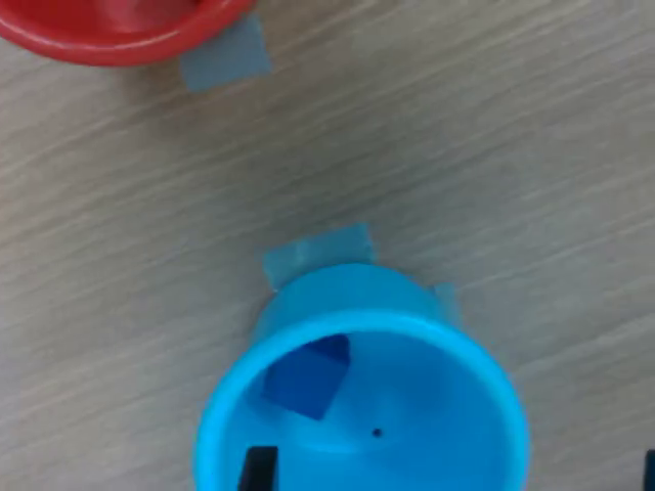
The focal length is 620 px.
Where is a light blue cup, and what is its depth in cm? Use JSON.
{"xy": [424, 416], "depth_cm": 25.6}
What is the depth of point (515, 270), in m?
0.25
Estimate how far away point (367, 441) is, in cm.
26.4
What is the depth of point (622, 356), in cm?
26.3
